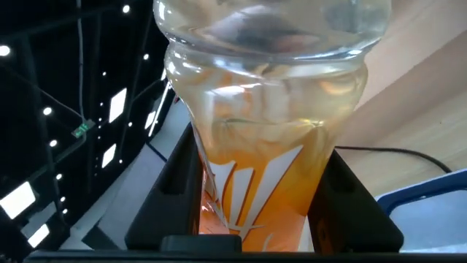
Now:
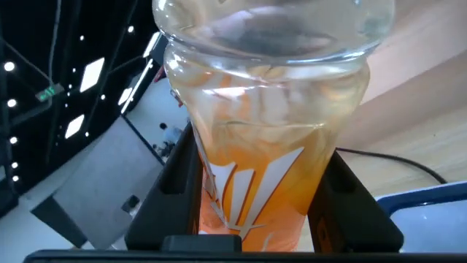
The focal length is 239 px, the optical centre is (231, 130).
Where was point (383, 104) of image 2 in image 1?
[390, 96]
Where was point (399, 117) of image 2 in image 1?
[405, 108]
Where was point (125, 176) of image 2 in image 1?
hidden
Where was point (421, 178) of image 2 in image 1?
[429, 169]
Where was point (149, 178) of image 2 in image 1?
hidden
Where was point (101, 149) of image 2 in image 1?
[133, 176]
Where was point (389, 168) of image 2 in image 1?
[399, 162]
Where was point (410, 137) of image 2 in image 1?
[417, 128]
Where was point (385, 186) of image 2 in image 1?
[396, 181]
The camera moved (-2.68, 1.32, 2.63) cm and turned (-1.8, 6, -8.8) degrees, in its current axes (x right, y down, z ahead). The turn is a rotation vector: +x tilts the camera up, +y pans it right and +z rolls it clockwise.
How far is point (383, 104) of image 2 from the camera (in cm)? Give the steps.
In image 1: (390, 96)
Lens distortion: small
Corrected for the turn = (390, 96) rotated by (1.8, -6, 8.8) degrees = (360, 112)
Parallax in x = 360 - 383 = -23 px
Pixels from centre = 360 - 231 = 129 px
Depth = (focal length * move right - pixels from centre * move ahead) / parallax = (239 * (-2.68) - 129 * 2.63) / (-23) = (-640.52 - 339.27) / (-23) = -979.79 / (-23) = 42.6 cm
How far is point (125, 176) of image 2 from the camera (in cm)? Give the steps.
In image 1: hidden, so can't triangulate
Depth ≈ 75.7 cm
